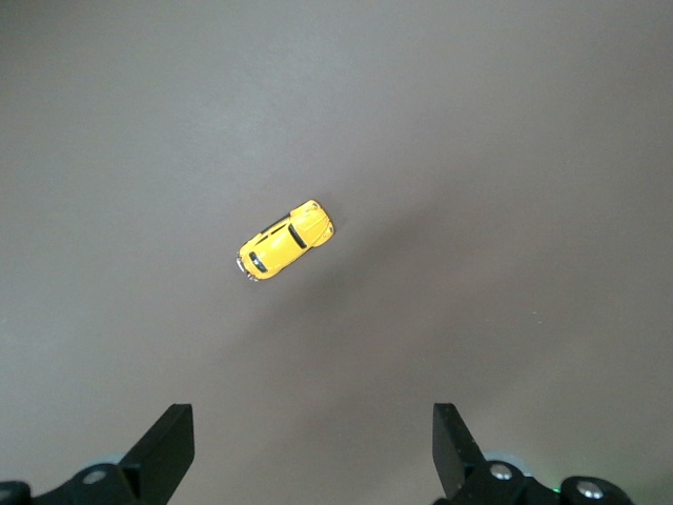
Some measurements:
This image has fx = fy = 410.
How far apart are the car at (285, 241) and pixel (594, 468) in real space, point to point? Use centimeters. 53.6 cm or so.
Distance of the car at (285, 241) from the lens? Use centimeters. Its depth is about 42.8 cm.
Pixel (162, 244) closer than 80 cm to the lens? Yep.
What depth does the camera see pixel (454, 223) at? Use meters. Approximately 0.469 m.
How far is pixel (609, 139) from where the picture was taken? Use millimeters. I'd say 462 mm.
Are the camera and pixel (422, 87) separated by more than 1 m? Nope.
